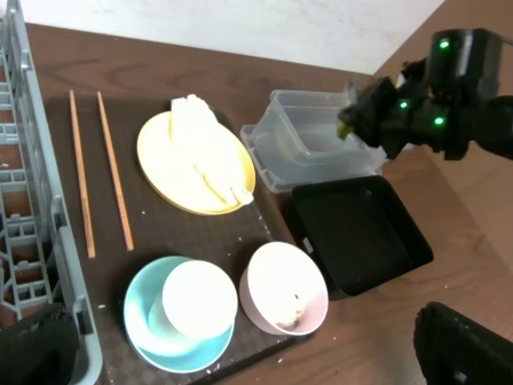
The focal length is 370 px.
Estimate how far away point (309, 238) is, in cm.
55.8
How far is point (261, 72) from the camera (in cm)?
79.3
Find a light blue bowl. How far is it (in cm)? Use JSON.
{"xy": [194, 359], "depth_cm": 38.5}
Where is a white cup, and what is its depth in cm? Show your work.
Position in the image: (194, 309)
Edges: (166, 340), (223, 272)
Span in pixels = sqrt((223 - 166)^2 + (340 - 272)^2) = 89 px
True span ≈ 8.6 cm
Distance = focal length * true span / span in pixels = 370 * 8.6 / 89 = 35.8 cm
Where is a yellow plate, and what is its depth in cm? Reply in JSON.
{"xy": [175, 180], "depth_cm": 52.3}
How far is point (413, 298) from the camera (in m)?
0.640
